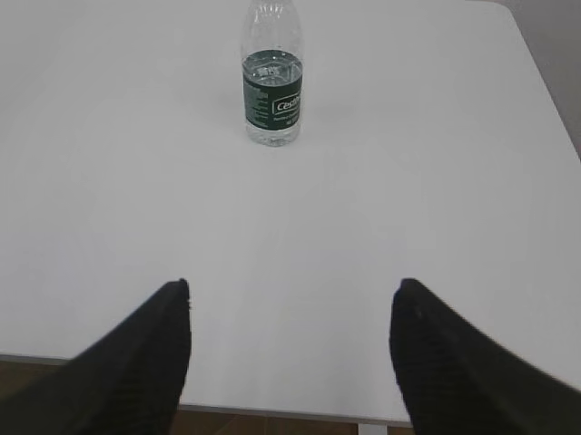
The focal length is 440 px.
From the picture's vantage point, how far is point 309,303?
362 millimetres

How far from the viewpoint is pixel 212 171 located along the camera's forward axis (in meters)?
0.449

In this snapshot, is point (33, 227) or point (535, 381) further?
point (33, 227)

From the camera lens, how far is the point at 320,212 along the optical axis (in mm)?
420

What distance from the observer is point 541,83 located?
0.560 metres

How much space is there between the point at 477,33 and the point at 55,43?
56.4 cm

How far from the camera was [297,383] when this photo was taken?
32.2 centimetres

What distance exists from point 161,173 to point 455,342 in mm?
398

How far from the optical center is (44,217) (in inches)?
15.93

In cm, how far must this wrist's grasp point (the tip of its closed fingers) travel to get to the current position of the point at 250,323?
24.1

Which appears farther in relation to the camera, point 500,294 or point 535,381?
point 500,294

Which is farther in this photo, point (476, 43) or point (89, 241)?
point (476, 43)

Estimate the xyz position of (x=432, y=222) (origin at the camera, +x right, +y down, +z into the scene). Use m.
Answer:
(0.131, 0.020, 0.418)

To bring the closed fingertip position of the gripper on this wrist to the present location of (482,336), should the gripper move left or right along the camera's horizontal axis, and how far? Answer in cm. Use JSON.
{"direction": "right", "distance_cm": 3.8}

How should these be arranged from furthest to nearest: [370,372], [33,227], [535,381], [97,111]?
[97,111] → [33,227] → [370,372] → [535,381]

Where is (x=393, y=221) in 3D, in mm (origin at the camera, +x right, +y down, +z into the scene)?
(94, 19, 417)

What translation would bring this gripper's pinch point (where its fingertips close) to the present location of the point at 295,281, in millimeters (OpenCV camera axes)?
(4, 42, 252)

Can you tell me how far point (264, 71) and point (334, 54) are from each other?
208mm

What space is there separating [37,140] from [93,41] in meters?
0.186

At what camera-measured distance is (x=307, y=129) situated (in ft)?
1.620

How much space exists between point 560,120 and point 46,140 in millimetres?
566

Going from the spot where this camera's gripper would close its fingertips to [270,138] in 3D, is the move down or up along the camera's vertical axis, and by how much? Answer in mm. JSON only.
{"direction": "up", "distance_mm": 92}

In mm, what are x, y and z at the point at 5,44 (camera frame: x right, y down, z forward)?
(-361, -198, 565)

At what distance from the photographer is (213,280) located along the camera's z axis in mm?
372

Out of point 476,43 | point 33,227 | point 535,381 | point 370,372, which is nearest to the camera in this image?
point 535,381

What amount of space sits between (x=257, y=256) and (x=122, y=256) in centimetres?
11.5

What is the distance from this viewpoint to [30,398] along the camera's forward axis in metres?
0.069
